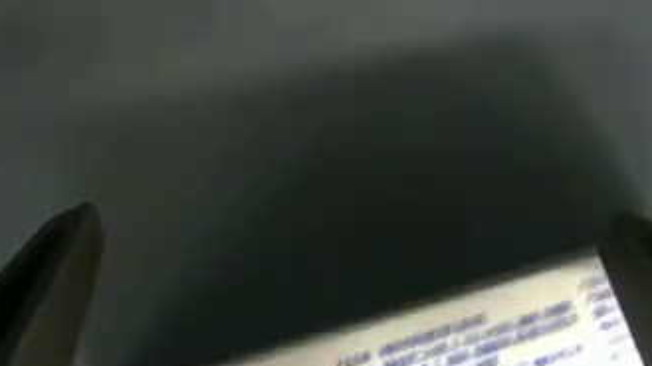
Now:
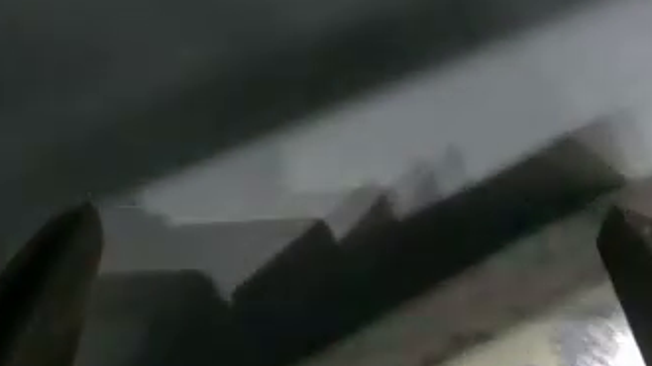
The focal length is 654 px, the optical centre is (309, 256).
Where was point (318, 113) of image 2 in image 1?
hidden
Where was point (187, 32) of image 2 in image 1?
[268, 273]
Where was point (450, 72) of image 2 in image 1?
hidden
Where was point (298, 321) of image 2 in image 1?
out of view
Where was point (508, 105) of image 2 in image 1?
hidden
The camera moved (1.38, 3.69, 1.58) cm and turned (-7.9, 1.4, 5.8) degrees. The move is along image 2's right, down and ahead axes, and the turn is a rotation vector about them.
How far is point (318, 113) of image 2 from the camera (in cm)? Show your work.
Same point in image 1: hidden, so can't triangulate
Estimated depth ≈ 16.9 cm
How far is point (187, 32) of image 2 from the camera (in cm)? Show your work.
Same point in image 1: (268, 273)
Lens distortion: small
Corrected for the turn = (268, 273) rotated by (7.9, -1.4, -5.8) degrees = (249, 188)
Parallax in y = 188 - 32 = 156 px
Pixels from centre = 188 - 256 = -68 px
Depth = (focal length * move down - pixels from centre * move ahead) / parallax = (654 * 3.69 - (-68) * 1.58) / 156 = (2413.26 - (-107.44)) / 156 = 2520.7 / 156 = 16.2 cm
